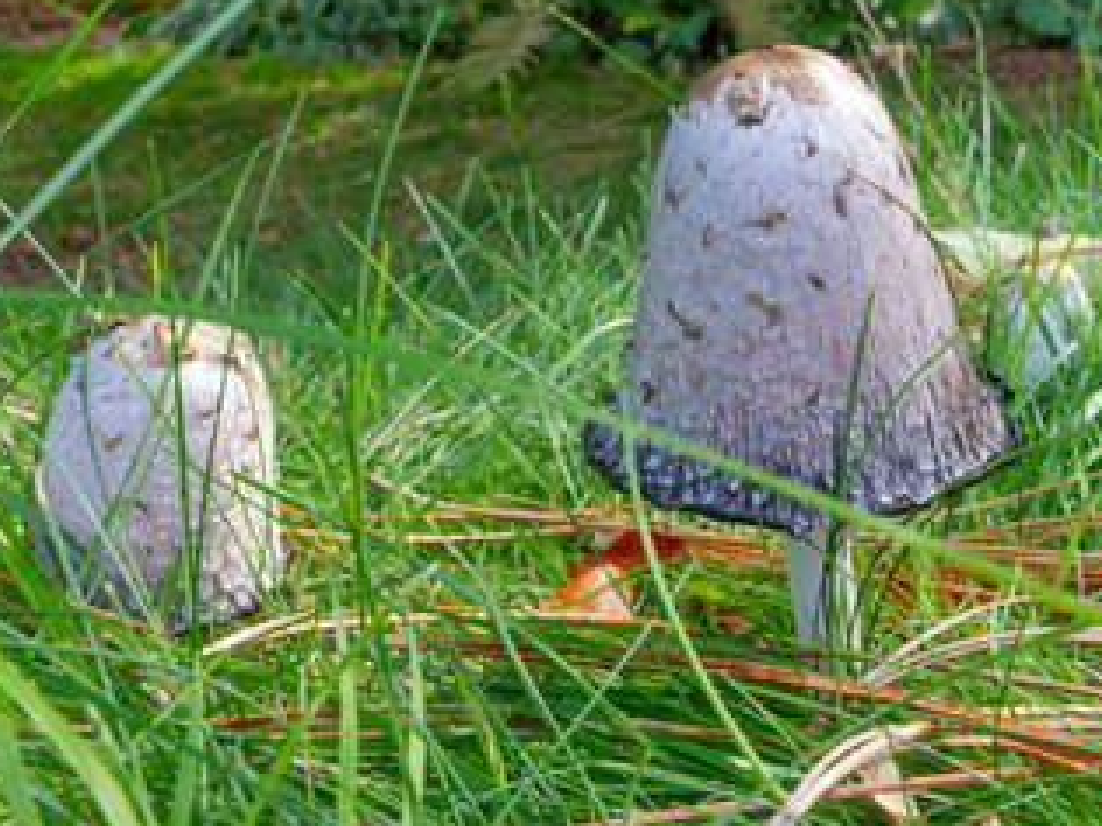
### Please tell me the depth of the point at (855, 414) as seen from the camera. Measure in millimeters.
Its depth is about 411 mm.

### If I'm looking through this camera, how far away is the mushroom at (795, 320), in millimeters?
I'd say 404 mm.

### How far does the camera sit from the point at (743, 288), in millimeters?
I'd estimate 403 mm.

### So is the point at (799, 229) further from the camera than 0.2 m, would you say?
yes

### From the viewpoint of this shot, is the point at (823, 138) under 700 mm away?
yes

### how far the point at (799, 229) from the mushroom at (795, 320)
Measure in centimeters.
I'd say 1.9 cm.

